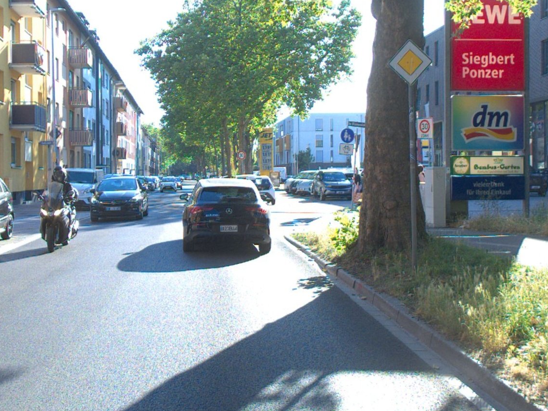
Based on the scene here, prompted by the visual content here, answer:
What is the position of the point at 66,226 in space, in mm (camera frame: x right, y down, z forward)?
(-4542, 449, 16915)

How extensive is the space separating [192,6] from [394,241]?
44713 millimetres

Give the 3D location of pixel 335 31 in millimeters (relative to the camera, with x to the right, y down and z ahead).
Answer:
(3993, -10777, 50636)

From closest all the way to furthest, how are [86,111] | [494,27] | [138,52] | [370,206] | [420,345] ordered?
1. [420,345]
2. [370,206]
3. [494,27]
4. [138,52]
5. [86,111]

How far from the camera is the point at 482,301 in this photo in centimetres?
749

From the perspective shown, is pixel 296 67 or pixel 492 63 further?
pixel 296 67

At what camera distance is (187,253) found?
15.4 metres

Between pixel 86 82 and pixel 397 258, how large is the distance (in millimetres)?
57326

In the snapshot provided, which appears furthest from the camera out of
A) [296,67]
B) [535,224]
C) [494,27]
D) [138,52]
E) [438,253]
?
[138,52]

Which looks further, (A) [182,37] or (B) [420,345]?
(A) [182,37]

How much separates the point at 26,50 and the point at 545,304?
33.8 meters

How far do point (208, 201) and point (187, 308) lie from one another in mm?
5814

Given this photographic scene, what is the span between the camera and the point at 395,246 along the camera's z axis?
468 inches

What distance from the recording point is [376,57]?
12427 mm

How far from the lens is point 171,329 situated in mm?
7886

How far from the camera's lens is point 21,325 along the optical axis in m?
8.13

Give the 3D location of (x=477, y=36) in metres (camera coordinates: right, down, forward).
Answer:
(5.45, -4.34, 21.19)

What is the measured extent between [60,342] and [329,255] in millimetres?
7756

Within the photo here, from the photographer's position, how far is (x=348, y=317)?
8.75 m

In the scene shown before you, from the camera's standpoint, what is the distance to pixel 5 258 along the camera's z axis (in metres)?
15.0

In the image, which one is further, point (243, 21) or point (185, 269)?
point (243, 21)

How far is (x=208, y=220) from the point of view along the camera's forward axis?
1456 centimetres

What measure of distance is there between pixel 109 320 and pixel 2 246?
1065 centimetres
